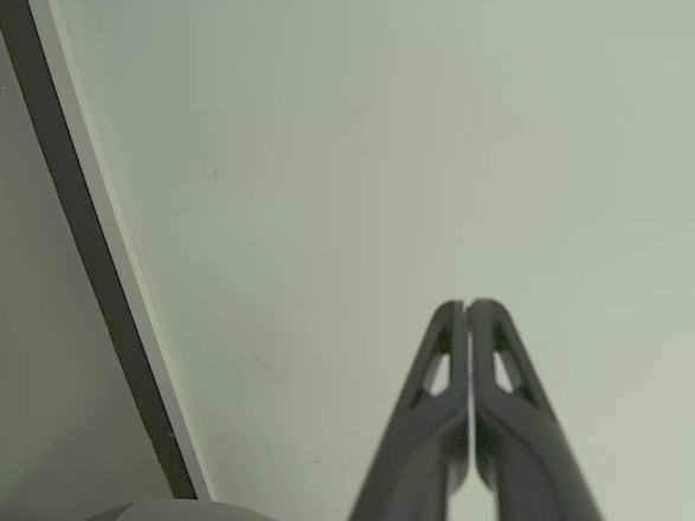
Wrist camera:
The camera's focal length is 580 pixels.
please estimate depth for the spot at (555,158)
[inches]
23.7
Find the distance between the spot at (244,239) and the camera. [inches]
29.0
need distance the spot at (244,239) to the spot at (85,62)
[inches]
9.8
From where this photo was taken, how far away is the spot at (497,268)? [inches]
26.9
